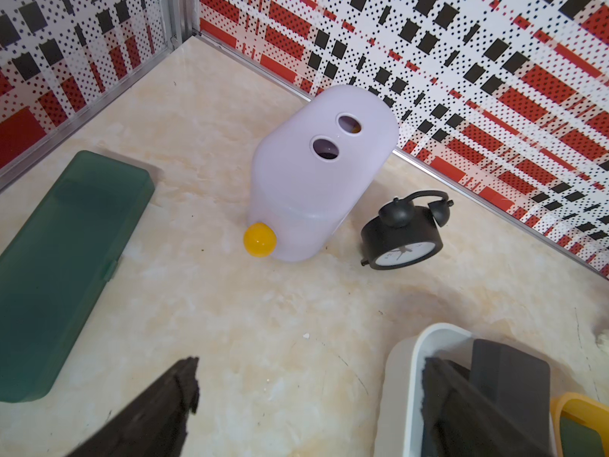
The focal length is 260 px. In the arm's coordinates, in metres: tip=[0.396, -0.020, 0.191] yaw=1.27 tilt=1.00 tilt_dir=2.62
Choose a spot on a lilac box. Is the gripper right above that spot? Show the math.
Lilac box: pixel (318, 170)
Spot straight below the gripper: (245, 374)
Gap right in the picture ~ 0.033 m
Gap up in the picture ~ 0.148 m
Picture right, in the arm's axes = (cos(yaw), sin(yaw)) = (cos(1.27), sin(1.27)) = (0.296, 0.955)
Picture up, in the arm's axes = (-sin(yaw), cos(yaw)) = (-0.955, 0.296)
Move = gap right * picture right + gap up * picture up = 0.033 * (0.296, 0.955) + 0.148 * (-0.955, 0.296) = (-0.132, 0.075) m
Goal = tip + move = (0.396, -0.020) + (-0.132, 0.075) = (0.264, 0.055) m
Distance to move = sqrt((-0.132)**2 + 0.075**2) = 0.152 m
Lined up (within 0.02 m)? 0.152 >= 0.02, so no
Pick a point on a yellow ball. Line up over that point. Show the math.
Yellow ball: pixel (260, 239)
Spot straight below the gripper: (245, 374)
Gap right in the picture ~ -0.006 m (measured parallel to the ground, though from here the point appears right of the landing spot)
Gap up in the picture ~ 0.100 m
Picture right, in the arm's axes = (cos(yaw), sin(yaw)) = (cos(1.27), sin(1.27)) = (0.296, 0.955)
Picture up, in the arm's axes = (-sin(yaw), cos(yaw)) = (-0.955, 0.296)
Move = gap right * picture right + gap up * picture up = -0.006 * (0.296, 0.955) + 0.100 * (-0.955, 0.296) = (-0.097, 0.024) m
Goal = tip + move = (0.396, -0.020) + (-0.097, 0.024) = (0.299, 0.004) m
Distance to move = sqrt((-0.097)**2 + 0.024**2) = 0.100 m
Already lined up (within 0.02 m)? 0.100 >= 0.02, so no
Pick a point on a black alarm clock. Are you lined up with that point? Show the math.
Black alarm clock: pixel (401, 237)
Spot straight below the gripper: (245, 374)
Gap right in the picture ~ 0.140 m
Gap up in the picture ~ 0.119 m
Picture right, in the arm's axes = (cos(yaw), sin(yaw)) = (cos(1.27), sin(1.27)) = (0.296, 0.955)
Picture up, in the arm's axes = (-sin(yaw), cos(yaw)) = (-0.955, 0.296)
Move = gap right * picture right + gap up * picture up = 0.140 * (0.296, 0.955) + 0.119 * (-0.955, 0.296) = (-0.072, 0.169) m
Goal = tip + move = (0.396, -0.020) + (-0.072, 0.169) = (0.324, 0.149) m
Distance to move = sqrt((-0.072)**2 + 0.169**2) = 0.184 m
Lined up (within 0.02 m)? 0.184 >= 0.02, so no
